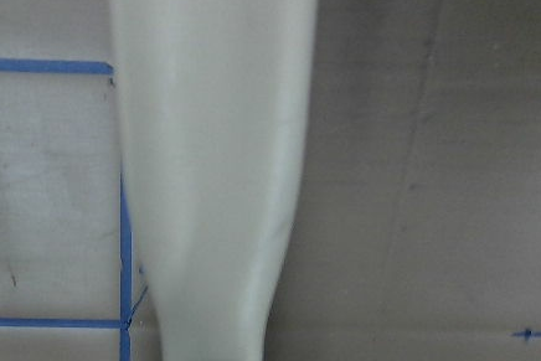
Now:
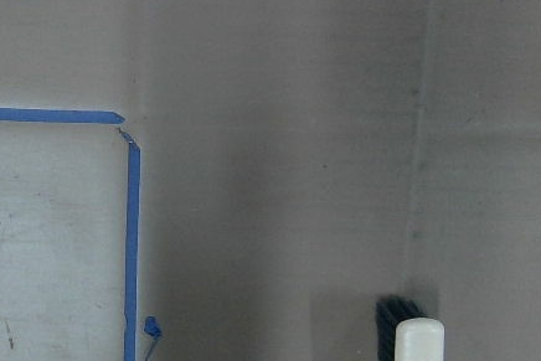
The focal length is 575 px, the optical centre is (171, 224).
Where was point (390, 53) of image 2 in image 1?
out of view
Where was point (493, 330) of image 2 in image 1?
[478, 276]
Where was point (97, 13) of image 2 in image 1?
out of view
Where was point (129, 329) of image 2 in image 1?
[125, 270]
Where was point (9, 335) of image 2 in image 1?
[11, 274]
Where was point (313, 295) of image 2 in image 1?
[304, 243]
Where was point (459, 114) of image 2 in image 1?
[473, 65]
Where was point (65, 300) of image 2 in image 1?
[63, 244]
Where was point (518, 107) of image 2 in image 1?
[537, 57]
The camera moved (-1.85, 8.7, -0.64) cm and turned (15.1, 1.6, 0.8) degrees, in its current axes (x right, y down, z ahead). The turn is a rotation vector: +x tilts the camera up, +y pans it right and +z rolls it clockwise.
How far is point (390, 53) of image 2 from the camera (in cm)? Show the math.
In image 1: out of view, so can't triangulate
Depth: about 47.8 cm
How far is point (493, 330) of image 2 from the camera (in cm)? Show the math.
In image 1: (478, 276)
Lens distortion: small
With the camera's turn undone = (478, 276) rotated by (-15.1, -1.6, -0.8) degrees = (477, 430)
Disparity in y = 430 - 330 = 100 px
Pixels from centre = 430 - 224 = 206 px
Depth = (focal length * move down - pixels from centre * move ahead) / disparity = (575 * 8.7 - 206 * (-0.64)) / 100 = (5002.5 - (-131.84)) / 100 = 5134.34 / 100 = 51.3 cm
